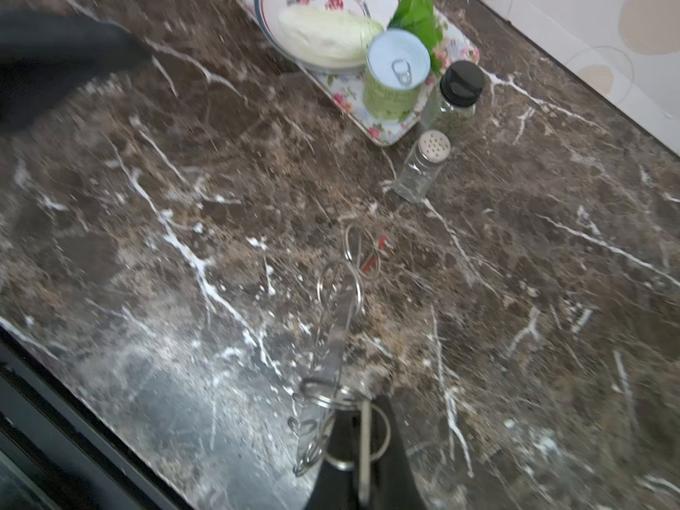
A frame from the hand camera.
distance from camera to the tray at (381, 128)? 0.373 m.
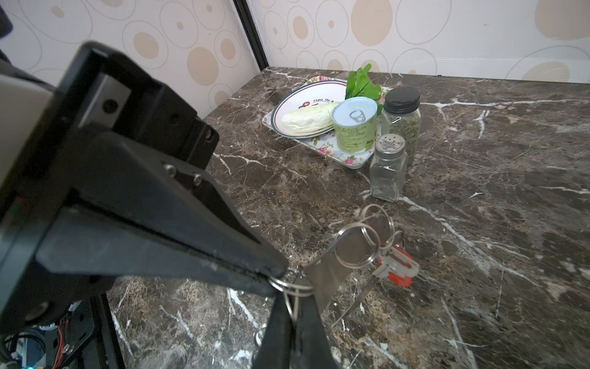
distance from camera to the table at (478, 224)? 0.249 m.
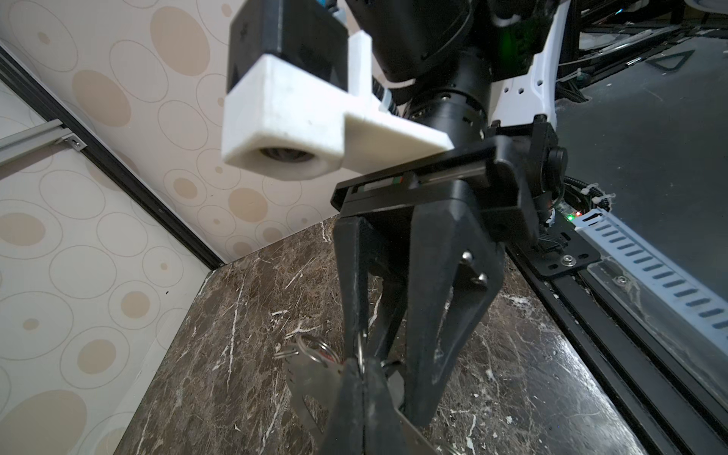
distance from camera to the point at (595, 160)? 0.410 m.
